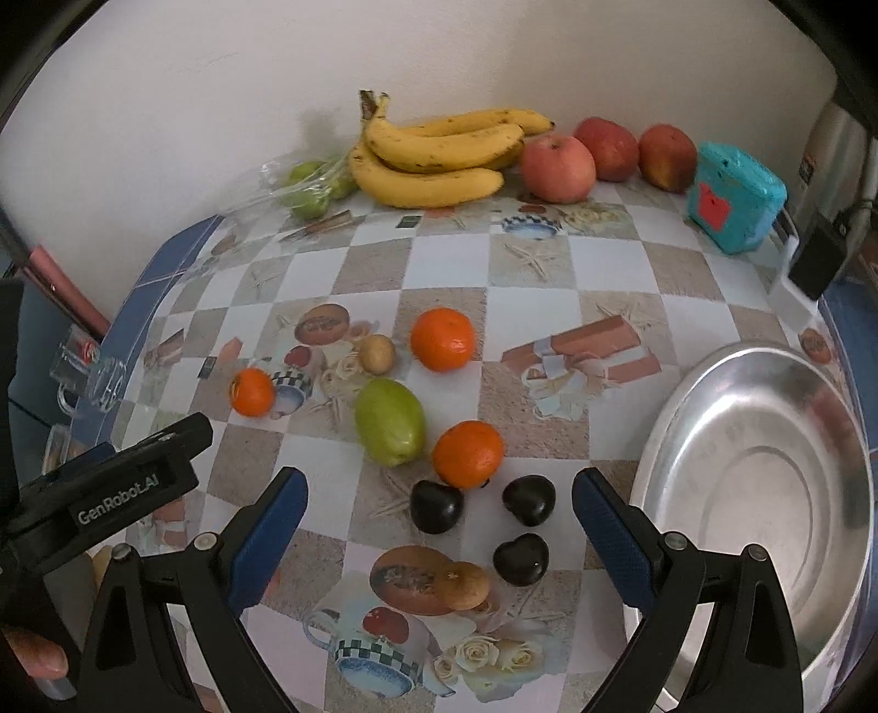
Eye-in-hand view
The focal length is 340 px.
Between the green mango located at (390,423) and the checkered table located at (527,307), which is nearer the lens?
the green mango
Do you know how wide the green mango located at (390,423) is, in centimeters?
3.8 cm
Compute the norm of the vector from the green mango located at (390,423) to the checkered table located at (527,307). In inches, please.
4.9 in
